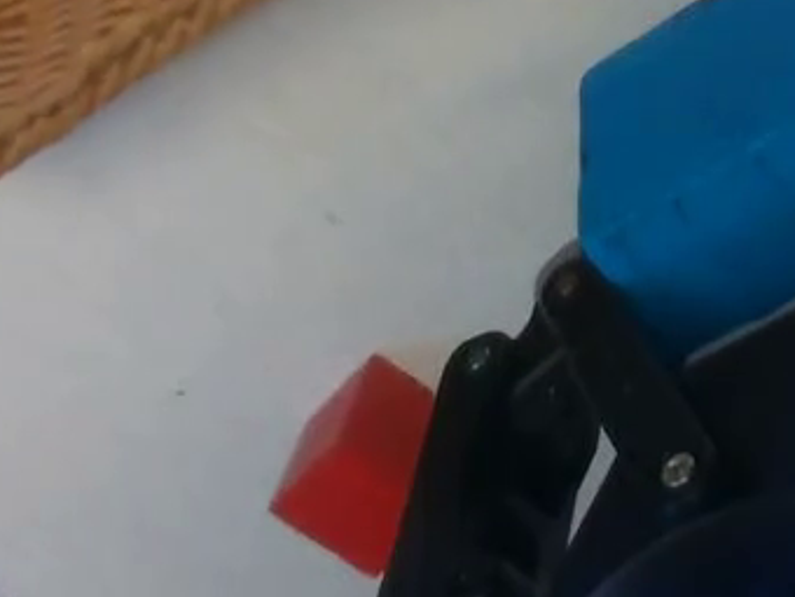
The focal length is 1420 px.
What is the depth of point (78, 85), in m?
0.396
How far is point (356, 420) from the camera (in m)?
0.496
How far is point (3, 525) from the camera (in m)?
0.619
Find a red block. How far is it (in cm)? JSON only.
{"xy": [342, 492], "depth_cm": 49.5}
